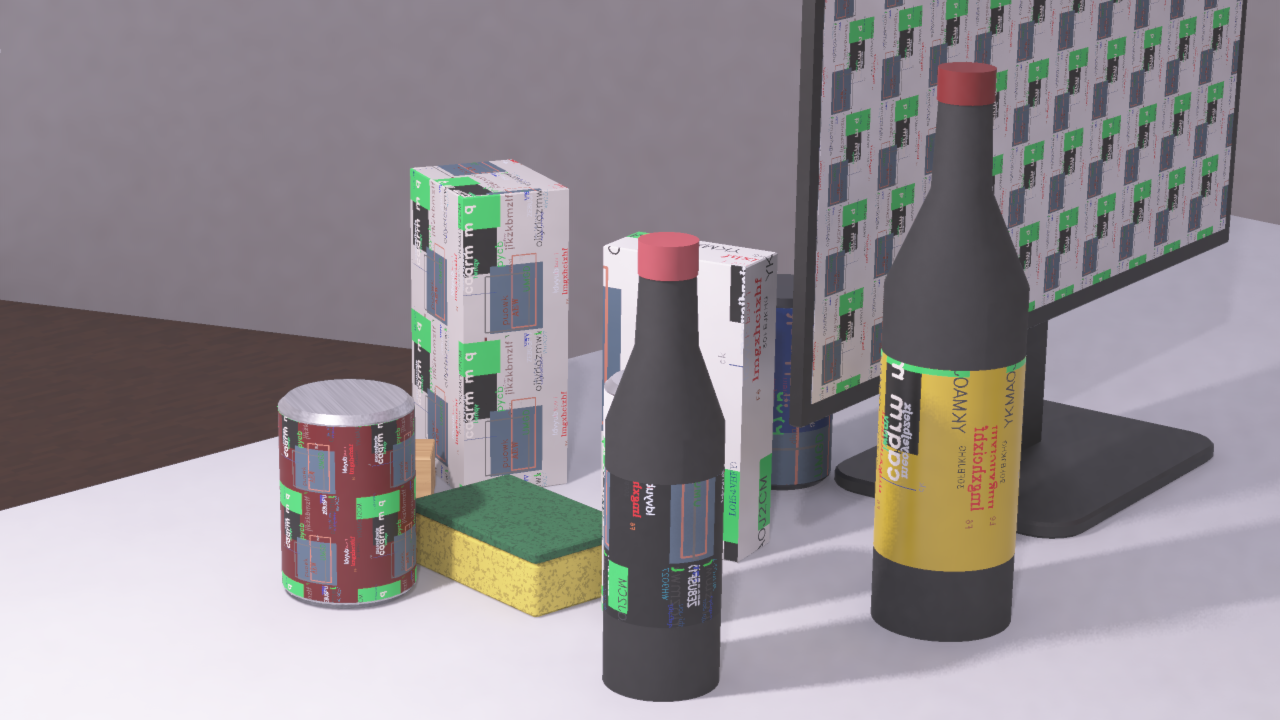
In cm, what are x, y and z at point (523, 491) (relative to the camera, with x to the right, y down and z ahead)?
(-6.6, 7.5, 156.2)

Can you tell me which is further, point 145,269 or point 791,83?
point 145,269

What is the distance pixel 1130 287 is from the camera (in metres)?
2.158

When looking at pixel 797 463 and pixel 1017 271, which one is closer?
pixel 1017 271

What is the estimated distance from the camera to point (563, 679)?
4.590ft

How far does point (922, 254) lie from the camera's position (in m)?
1.412

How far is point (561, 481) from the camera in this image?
1.686 meters

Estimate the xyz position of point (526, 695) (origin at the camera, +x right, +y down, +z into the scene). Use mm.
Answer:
(-57, 169, 1379)

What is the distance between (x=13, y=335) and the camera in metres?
4.866

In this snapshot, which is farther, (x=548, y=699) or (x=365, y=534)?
(x=365, y=534)

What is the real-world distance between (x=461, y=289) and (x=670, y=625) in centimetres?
33.8

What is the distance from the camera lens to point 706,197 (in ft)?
14.945

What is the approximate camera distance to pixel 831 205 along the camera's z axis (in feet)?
4.837

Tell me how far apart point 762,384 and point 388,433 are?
0.224 metres

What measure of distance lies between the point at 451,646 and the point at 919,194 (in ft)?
1.215

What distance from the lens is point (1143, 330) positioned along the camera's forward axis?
2.039m

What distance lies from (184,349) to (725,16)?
1131mm
